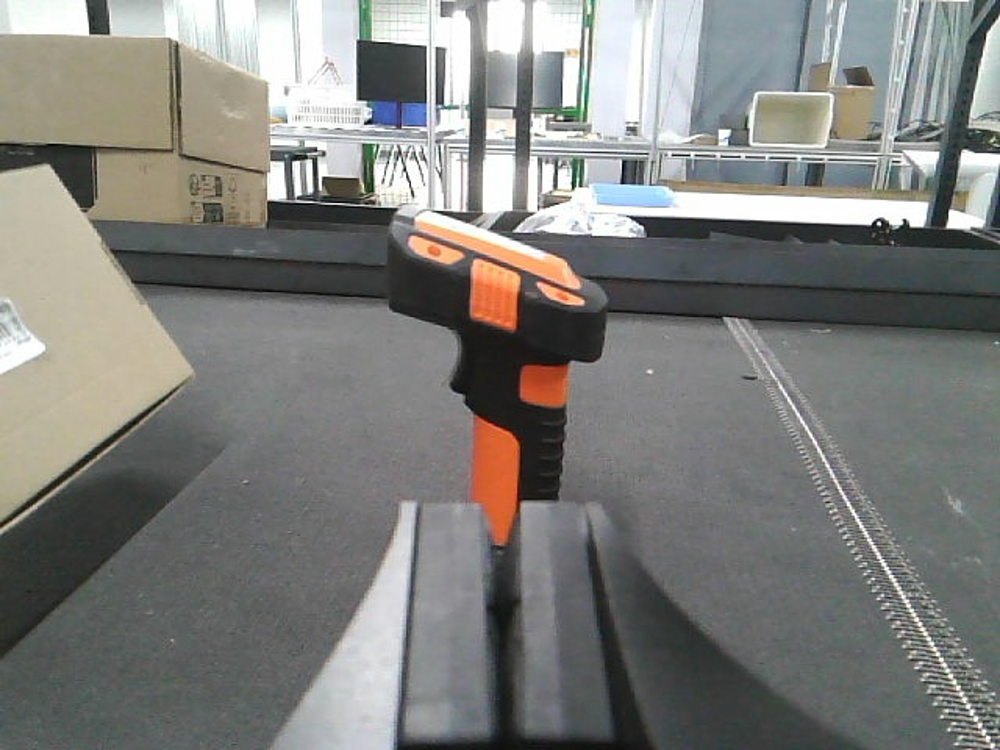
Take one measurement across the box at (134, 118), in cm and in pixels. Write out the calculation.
Physical size ≈ 22.0 cm
Edges: (131, 219), (137, 38)
Size in pixels = √((137 - 131)² + (219 - 38)²) = 181 px
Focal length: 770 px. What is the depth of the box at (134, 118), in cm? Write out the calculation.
Depth = focal length × physical size / size in pixels = 770 × 22.0 / 181 = 93.6 cm
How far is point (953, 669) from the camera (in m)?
0.350
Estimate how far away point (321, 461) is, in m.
0.534
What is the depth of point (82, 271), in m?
0.466
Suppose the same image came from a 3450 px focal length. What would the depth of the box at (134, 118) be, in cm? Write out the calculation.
Depth = focal length × physical size / size in pixels = 3450 × 22.0 / 181 = 419.3 cm
